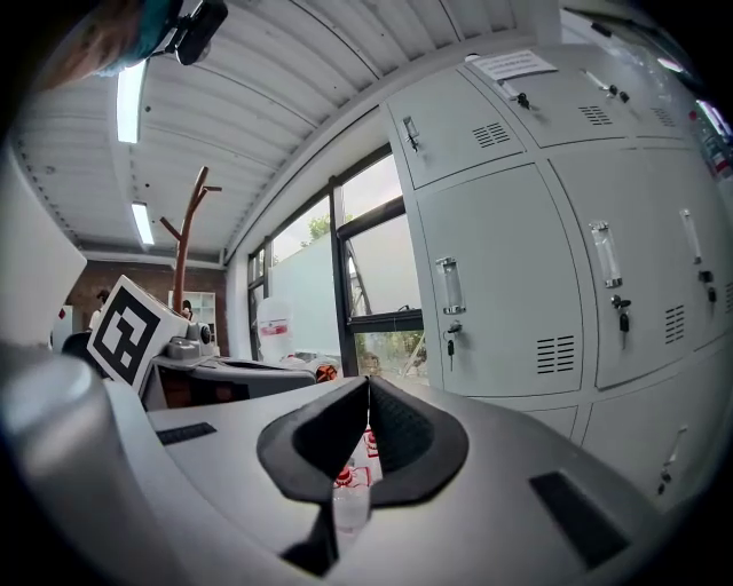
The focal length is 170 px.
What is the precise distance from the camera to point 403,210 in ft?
3.952

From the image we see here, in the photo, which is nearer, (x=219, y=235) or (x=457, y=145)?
(x=457, y=145)

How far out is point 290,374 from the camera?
0.130 meters

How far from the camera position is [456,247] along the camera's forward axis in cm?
30.5

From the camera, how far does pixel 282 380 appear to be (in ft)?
0.406

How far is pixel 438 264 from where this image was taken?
0.326 meters

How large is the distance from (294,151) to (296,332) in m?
2.089

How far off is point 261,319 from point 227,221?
2485mm

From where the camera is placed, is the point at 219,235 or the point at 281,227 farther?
the point at 219,235

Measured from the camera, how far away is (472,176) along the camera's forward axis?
282 millimetres

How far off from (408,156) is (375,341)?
4.349ft

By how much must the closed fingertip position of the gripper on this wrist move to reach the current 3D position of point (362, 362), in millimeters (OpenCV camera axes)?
(-44, 581, 1376)

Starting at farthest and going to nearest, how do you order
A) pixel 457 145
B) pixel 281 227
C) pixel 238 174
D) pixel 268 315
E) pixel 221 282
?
1. pixel 221 282
2. pixel 281 227
3. pixel 238 174
4. pixel 268 315
5. pixel 457 145

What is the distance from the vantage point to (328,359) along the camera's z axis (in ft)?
4.588

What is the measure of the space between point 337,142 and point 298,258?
1.343 meters

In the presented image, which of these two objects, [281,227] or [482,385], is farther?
[281,227]

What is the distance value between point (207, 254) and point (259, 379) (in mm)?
4715

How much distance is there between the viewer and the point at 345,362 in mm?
1394

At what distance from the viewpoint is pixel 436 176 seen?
0.328 metres

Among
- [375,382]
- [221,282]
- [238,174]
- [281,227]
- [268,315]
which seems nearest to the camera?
[375,382]

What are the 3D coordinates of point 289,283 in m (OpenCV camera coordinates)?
(-1.040, -0.108, 2.161)

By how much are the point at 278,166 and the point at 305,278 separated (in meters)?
1.395

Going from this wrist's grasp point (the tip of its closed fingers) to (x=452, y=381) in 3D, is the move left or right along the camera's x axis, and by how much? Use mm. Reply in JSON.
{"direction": "right", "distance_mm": 171}

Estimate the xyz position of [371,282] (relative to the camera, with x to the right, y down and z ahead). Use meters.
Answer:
(0.029, -0.079, 1.459)

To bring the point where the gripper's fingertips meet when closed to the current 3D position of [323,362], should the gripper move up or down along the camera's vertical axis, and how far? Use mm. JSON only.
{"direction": "down", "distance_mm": 539}

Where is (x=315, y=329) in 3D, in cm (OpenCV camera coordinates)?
(-56.4, 40.3, 178.7)

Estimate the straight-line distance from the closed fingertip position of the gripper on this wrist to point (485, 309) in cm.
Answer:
26.9
